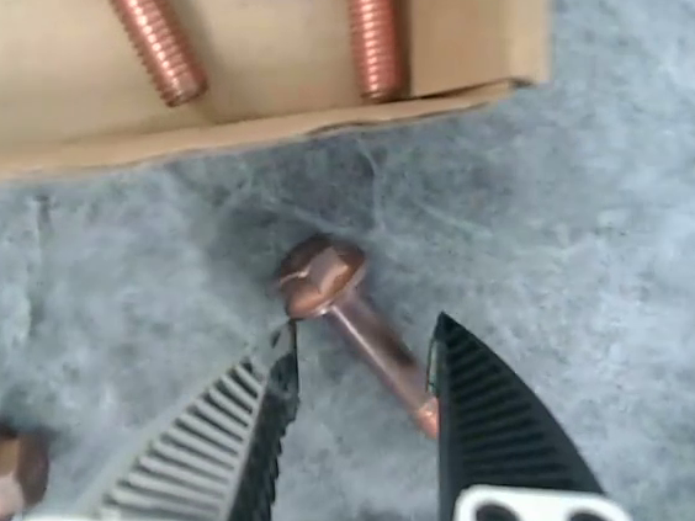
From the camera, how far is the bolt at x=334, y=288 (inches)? 4.7in
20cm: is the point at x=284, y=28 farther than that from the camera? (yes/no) no
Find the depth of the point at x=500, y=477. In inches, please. 3.3in
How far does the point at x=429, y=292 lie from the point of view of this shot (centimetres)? 13.9cm
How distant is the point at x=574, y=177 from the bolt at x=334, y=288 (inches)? 2.7in
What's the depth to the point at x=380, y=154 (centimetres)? 12.8cm
